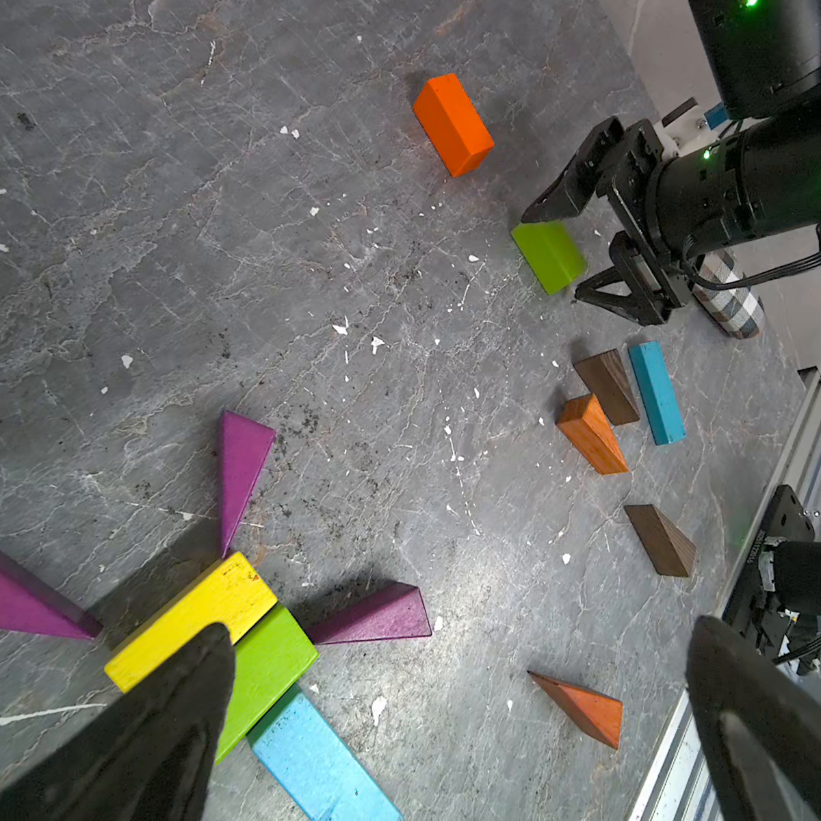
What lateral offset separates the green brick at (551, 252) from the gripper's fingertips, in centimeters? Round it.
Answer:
That's 7 cm to the right.
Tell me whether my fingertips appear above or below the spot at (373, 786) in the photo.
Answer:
The fingertips appear above the spot at (373, 786) in the photo.
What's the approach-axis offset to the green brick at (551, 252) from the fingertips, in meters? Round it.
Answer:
Still 0.31 m.
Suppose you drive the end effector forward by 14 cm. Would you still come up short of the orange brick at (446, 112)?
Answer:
yes
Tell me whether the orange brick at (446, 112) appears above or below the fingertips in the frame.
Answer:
In the frame, the orange brick at (446, 112) is above the fingertips.
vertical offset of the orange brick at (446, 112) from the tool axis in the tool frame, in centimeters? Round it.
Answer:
It's 11 cm up in the gripper's frame.
